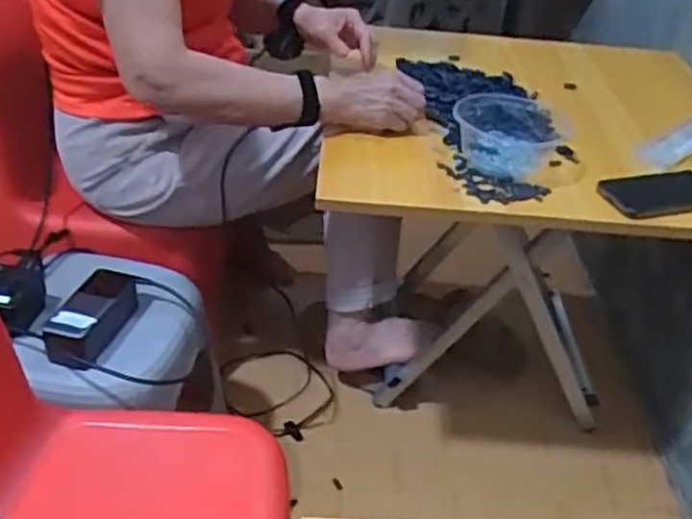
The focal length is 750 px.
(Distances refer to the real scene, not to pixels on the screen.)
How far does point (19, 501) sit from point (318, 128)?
571 mm

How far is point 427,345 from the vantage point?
118.1cm

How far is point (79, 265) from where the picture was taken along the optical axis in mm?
996

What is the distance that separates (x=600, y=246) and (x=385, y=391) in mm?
694

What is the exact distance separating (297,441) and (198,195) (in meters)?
0.42

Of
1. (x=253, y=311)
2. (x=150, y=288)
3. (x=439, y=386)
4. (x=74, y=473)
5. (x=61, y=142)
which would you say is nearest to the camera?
(x=74, y=473)

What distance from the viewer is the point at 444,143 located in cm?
95.4

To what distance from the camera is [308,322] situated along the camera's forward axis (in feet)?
5.02

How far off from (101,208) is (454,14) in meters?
1.80

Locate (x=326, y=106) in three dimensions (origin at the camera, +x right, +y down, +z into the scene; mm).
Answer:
(-25, -196, 959)

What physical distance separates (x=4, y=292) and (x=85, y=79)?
302 mm

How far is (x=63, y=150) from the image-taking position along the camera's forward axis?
3.471 ft

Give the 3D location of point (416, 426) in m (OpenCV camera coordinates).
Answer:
(0.118, 0.278, 1.238)

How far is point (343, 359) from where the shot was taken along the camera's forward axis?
3.971 feet

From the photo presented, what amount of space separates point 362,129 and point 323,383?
0.46 metres

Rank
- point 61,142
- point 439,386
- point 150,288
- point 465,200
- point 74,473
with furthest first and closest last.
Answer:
point 439,386 > point 61,142 > point 150,288 > point 465,200 > point 74,473

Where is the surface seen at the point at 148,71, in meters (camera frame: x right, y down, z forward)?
(-0.224, -0.213, 0.851)

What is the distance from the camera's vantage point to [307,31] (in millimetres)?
1078

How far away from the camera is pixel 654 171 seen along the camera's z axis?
3.044ft

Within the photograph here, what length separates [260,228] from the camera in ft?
5.08

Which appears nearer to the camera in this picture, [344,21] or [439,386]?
[344,21]

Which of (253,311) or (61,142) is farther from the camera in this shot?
(253,311)

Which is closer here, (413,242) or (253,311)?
(413,242)
